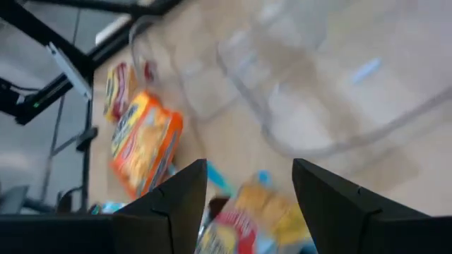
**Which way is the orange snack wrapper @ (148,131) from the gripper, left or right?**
Aligning the TCP with the orange snack wrapper @ (148,131) requires a shift to the left.

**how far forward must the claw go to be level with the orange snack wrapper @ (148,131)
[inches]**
The forward offset of the orange snack wrapper @ (148,131) from the gripper's fingertips along the gripper's pointing direction is 7.9 inches.

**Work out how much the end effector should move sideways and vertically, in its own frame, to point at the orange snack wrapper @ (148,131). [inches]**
To line the gripper up with the orange snack wrapper @ (148,131) in its own frame, it should move 4.8 inches to the left and 2.5 inches down.

